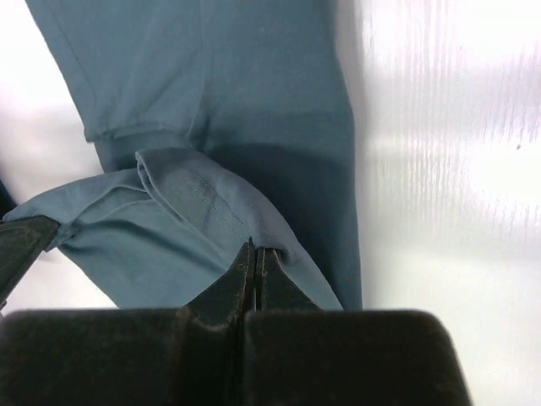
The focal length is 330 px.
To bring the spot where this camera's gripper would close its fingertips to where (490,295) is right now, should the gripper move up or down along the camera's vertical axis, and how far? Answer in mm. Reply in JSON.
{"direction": "down", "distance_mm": 38}

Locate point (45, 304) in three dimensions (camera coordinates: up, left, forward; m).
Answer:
(-0.150, 0.345, 0.497)

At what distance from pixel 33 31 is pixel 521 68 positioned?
333 millimetres

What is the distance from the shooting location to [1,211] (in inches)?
15.02

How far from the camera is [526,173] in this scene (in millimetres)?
171

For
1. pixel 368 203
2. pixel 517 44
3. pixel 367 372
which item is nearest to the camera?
pixel 367 372

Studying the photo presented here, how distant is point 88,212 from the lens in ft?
0.747

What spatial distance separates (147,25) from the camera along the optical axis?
0.670ft

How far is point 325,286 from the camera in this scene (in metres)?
0.199

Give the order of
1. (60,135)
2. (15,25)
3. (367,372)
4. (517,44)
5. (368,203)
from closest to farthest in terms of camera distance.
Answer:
(367,372), (517,44), (368,203), (15,25), (60,135)

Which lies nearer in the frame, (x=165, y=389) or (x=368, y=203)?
(x=165, y=389)

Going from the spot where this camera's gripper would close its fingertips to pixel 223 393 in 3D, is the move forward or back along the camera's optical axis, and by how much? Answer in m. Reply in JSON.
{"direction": "back", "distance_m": 0.090}

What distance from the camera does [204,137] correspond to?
0.225 m

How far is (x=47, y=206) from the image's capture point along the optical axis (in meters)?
0.222

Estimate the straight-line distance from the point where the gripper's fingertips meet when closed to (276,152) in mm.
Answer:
78

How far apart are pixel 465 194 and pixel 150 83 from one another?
0.207 metres

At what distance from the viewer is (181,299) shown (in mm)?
274

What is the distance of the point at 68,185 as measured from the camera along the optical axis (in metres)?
0.219

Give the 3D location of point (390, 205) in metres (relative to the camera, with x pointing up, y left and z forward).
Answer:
(0.000, -0.074, 0.208)

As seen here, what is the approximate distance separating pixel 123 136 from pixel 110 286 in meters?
0.130

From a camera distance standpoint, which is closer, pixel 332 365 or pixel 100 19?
pixel 332 365

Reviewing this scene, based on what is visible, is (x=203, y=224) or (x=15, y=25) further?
(x=15, y=25)

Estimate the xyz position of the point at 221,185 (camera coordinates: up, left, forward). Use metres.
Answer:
(0.010, 0.028, 0.178)

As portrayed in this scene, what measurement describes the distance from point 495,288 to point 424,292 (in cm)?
4.2

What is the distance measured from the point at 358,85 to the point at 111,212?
0.176m

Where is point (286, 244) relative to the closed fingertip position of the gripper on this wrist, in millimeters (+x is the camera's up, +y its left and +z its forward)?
(1, -12, 7)

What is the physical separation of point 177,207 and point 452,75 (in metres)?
0.157
